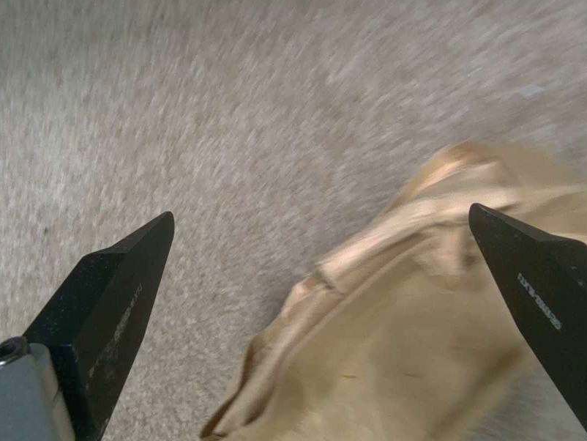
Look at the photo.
Operator: I'd like to know which is nearer the camera: the surface at (582,283) or the surface at (234,239).
Robot: The surface at (582,283).
Operator: Could you figure out which of the surface at (554,269) and the surface at (200,219) is farther away?
Robot: The surface at (200,219).
Operator: Find the depth of the surface at (76,136).
Robot: Approximately 231 mm.
